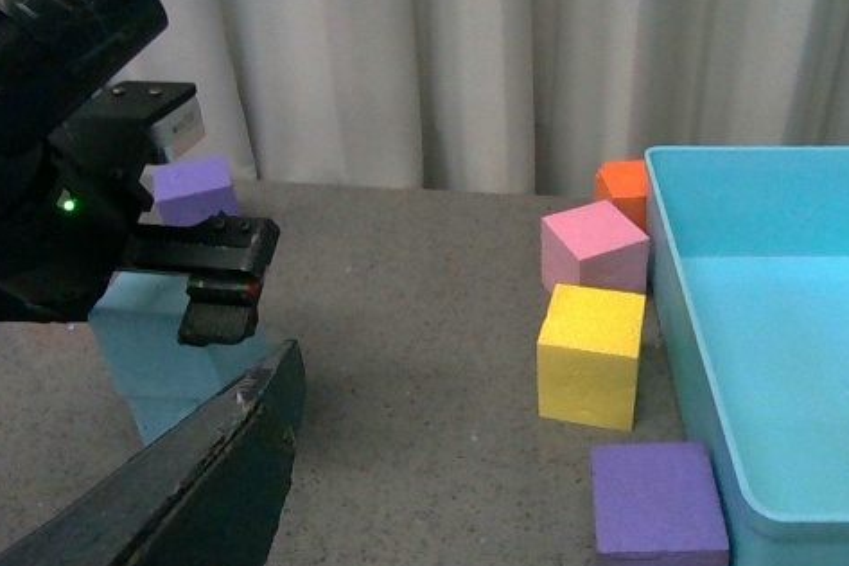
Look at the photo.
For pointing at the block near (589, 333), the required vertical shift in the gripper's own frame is down.
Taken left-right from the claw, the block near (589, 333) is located 2.9cm to the right.
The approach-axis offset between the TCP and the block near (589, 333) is 25.5cm.
